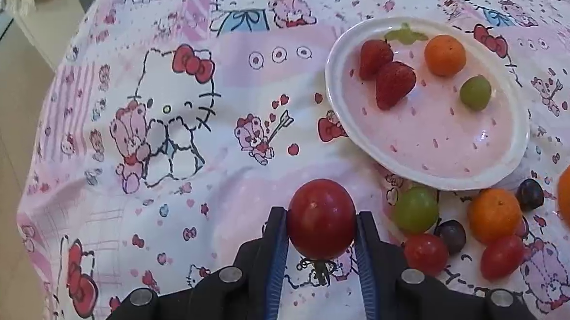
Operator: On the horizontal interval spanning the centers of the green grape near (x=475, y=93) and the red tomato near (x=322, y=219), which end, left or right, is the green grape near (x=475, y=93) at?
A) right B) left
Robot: A)
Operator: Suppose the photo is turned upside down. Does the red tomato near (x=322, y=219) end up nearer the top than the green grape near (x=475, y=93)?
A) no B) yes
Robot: B)
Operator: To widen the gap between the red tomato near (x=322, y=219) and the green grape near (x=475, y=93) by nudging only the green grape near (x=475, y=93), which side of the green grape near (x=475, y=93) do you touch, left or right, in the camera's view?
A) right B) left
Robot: B)
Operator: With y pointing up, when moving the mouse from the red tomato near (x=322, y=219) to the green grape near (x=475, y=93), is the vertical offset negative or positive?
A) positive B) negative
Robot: A)
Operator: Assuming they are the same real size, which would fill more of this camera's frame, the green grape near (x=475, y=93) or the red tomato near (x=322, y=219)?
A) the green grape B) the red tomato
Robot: B)
